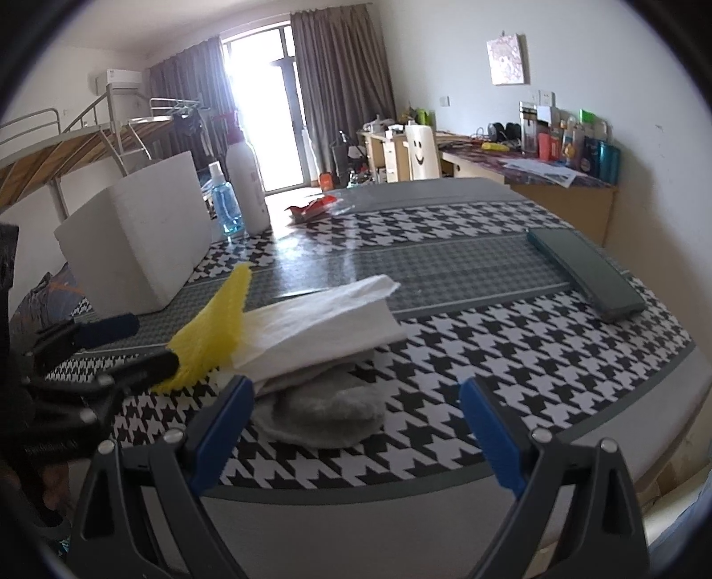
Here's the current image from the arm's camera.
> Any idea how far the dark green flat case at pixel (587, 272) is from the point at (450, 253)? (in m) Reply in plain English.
The direct distance between the dark green flat case at pixel (587, 272) and the point at (450, 253) works out to 0.151 meters.
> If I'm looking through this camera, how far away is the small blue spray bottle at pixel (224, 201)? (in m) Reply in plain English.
Seen from the camera, the small blue spray bottle at pixel (224, 201) lies at a depth of 0.389 meters.
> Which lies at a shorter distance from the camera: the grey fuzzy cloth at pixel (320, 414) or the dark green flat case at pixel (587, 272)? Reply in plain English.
In the comparison between the grey fuzzy cloth at pixel (320, 414) and the dark green flat case at pixel (587, 272), the closer to the camera is the grey fuzzy cloth.
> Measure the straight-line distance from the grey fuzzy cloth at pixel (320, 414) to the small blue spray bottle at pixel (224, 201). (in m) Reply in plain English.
The segment joining the grey fuzzy cloth at pixel (320, 414) and the small blue spray bottle at pixel (224, 201) has a length of 0.397 meters.
